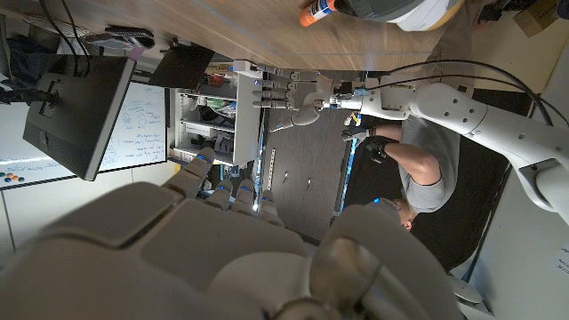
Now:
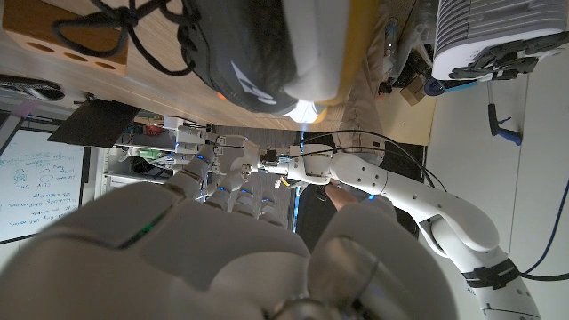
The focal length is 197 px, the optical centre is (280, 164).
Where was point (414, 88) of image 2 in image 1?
[540, 10]
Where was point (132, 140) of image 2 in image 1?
[199, 90]
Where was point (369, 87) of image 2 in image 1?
[466, 12]
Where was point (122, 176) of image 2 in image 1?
[193, 123]
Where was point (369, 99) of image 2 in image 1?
[463, 28]
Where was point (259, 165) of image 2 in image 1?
[331, 100]
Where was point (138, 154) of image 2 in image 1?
[205, 103]
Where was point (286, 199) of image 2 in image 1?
[341, 150]
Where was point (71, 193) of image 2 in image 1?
[160, 135]
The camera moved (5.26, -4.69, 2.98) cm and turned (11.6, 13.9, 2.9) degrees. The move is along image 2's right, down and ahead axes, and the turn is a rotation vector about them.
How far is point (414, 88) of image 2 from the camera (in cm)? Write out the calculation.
Match in image 1: (540, 10)
Lens distortion: small, but non-square pixels can throw off triangulation
Depth ~ 138.5 cm
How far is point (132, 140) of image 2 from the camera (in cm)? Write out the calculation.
Match in image 1: (199, 90)
Lens distortion: small, but non-square pixels can throw off triangulation
Depth ~ 187.6 cm
